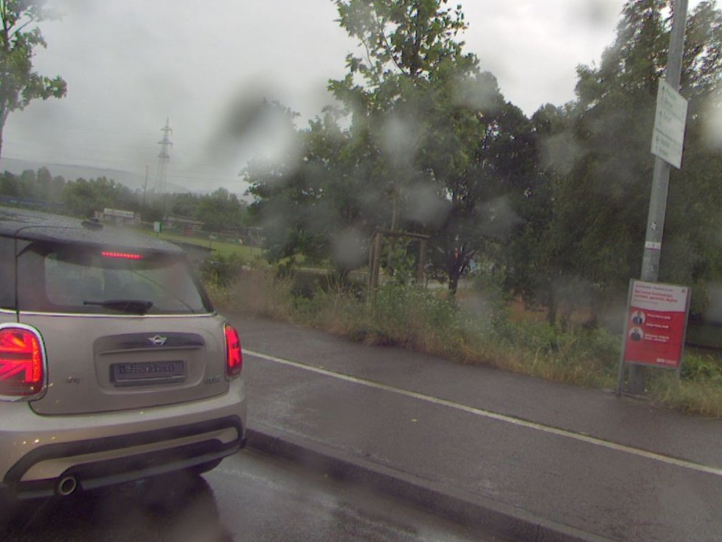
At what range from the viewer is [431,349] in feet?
30.6

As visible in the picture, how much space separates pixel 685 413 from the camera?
714cm

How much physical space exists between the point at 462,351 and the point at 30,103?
1429 centimetres

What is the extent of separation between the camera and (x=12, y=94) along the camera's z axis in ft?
58.9

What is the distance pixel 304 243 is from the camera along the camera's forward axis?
41.2 m

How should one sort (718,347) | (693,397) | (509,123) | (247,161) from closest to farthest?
1. (693,397)
2. (509,123)
3. (247,161)
4. (718,347)

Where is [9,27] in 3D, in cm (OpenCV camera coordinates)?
(-828, -557, 1816)

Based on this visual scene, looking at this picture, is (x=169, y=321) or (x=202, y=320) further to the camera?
(x=202, y=320)

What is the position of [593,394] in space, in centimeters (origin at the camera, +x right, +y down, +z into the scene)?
(256, 130, 780)

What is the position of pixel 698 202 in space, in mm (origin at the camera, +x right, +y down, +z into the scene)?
(16592, -3218, 34242)

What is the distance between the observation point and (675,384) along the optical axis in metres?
7.61

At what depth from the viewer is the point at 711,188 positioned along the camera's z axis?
109ft

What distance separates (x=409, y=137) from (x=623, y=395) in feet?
16.8

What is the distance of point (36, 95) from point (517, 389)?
47.1 feet

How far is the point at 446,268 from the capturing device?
44490 millimetres

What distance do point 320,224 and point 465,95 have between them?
32101 mm

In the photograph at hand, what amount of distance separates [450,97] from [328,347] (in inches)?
170

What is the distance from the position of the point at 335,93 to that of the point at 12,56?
1047 centimetres

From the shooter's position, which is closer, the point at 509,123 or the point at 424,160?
the point at 424,160

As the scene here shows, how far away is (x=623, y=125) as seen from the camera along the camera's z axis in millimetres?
30339

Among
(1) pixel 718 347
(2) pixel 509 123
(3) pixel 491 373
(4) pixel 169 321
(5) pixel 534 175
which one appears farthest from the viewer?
(1) pixel 718 347

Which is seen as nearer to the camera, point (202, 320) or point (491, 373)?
point (202, 320)

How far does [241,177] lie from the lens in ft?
146
